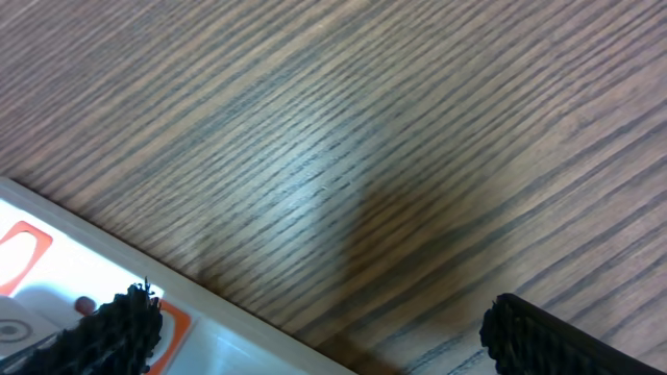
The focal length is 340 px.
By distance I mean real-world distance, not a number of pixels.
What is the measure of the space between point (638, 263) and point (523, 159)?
0.163ft

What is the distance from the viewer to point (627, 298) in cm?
11.1

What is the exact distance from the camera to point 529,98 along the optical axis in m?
0.117

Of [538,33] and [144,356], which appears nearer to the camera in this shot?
[144,356]

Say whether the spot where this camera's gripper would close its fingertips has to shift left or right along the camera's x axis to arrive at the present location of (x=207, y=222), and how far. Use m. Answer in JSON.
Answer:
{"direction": "left", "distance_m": 0.045}

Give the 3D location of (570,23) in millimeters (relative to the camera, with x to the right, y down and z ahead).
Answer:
(84, -57, 117)

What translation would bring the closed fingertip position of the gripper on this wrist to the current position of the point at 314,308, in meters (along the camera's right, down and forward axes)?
(-0.006, 0.008, 0.024)

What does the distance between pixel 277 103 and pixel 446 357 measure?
10.7cm

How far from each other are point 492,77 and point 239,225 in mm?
105

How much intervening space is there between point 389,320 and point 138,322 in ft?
0.251

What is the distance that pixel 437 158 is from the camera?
0.388 feet

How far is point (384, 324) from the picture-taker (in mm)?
116

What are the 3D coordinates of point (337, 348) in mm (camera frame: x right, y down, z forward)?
(2, 56, 117)

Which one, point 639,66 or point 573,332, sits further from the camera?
point 639,66

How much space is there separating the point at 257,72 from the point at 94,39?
6.9cm

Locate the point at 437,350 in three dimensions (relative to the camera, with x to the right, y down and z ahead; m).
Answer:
(0.036, 0.056, 0.114)

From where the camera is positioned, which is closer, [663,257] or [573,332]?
[573,332]

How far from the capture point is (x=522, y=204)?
0.378 ft

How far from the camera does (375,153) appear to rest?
0.395 feet

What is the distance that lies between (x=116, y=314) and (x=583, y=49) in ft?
0.531

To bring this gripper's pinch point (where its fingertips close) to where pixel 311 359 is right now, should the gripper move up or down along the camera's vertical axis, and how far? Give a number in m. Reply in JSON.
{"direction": "down", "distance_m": 0.022}

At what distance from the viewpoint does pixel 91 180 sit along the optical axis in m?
0.129

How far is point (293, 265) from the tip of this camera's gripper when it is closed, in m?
0.029

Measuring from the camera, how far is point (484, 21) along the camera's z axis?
120mm

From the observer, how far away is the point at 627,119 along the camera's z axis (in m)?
0.114
